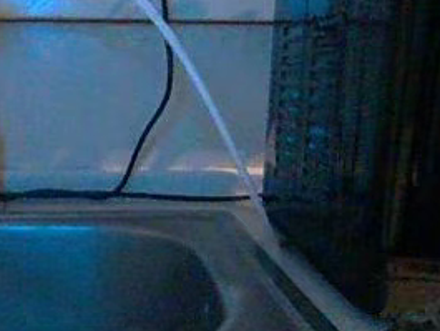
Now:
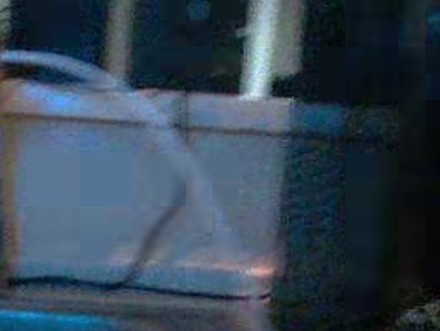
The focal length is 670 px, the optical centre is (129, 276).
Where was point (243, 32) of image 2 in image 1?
out of view
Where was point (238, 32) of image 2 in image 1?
out of view
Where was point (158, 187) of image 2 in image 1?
[144, 87]
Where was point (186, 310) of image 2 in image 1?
[181, 211]
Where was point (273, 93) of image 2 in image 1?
out of view
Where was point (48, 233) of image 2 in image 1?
[35, 144]
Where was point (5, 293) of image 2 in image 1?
out of view
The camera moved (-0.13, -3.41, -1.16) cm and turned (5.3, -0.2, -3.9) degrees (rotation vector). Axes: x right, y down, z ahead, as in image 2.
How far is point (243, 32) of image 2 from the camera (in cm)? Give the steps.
Match in image 1: out of view, so can't triangulate
Estimated depth ≈ 74.8 cm
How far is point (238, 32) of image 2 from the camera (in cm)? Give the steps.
Match in image 1: out of view, so can't triangulate
Estimated depth ≈ 74.8 cm
